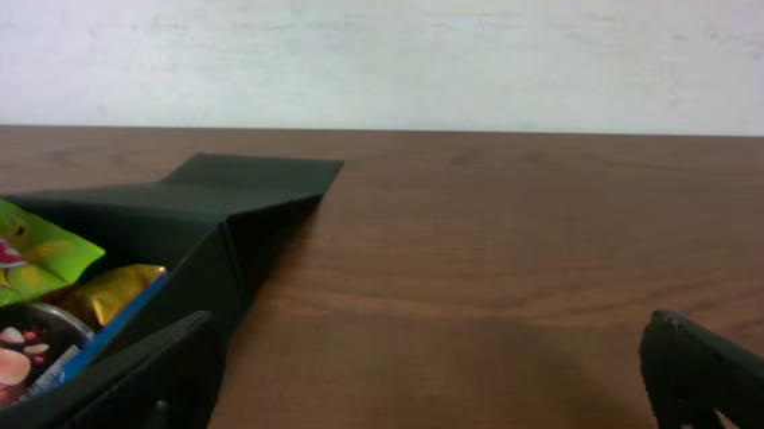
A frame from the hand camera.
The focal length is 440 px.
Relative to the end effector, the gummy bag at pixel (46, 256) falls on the left.
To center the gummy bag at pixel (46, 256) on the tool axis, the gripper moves 23.4 cm left and 7.9 cm down.
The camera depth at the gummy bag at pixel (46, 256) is 26.5 cm.
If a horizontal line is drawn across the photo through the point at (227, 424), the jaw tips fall above it.
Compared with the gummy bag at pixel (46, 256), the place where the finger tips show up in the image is lower.
